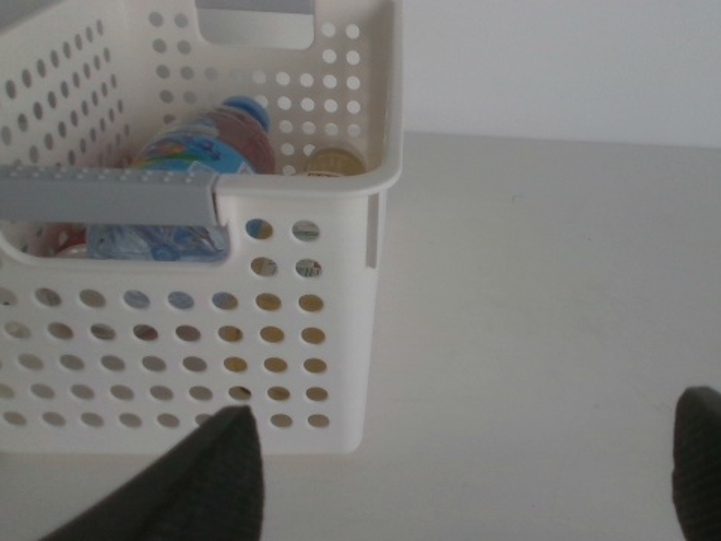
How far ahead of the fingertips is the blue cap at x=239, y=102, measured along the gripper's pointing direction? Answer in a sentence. The fingertips would come level with the blue cap at x=239, y=102 after a forward move of 0.310m.
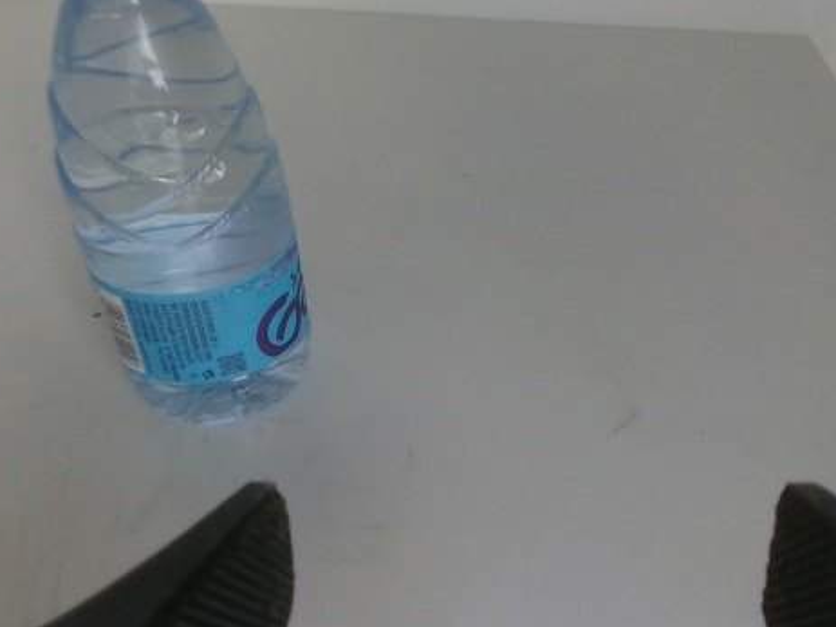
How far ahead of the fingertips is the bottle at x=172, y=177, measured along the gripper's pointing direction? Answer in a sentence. The fingertips would come level with the bottle at x=172, y=177 after a forward move of 0.123m.
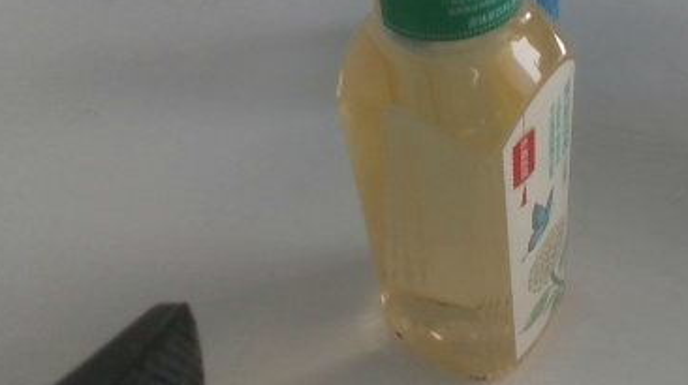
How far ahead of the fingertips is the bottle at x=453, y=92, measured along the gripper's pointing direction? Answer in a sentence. The fingertips would come level with the bottle at x=453, y=92 after a forward move of 0.114m.
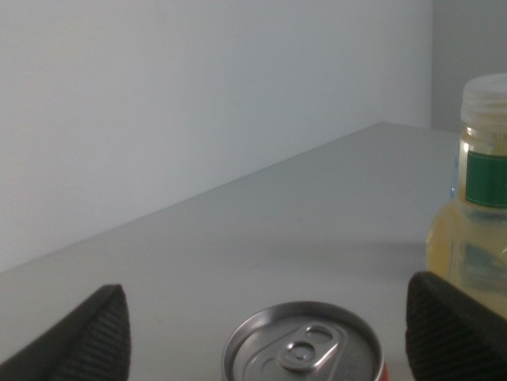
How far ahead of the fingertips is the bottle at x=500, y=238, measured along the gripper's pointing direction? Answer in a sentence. The fingertips would come level with the bottle at x=500, y=238 after a forward move of 0.114m.
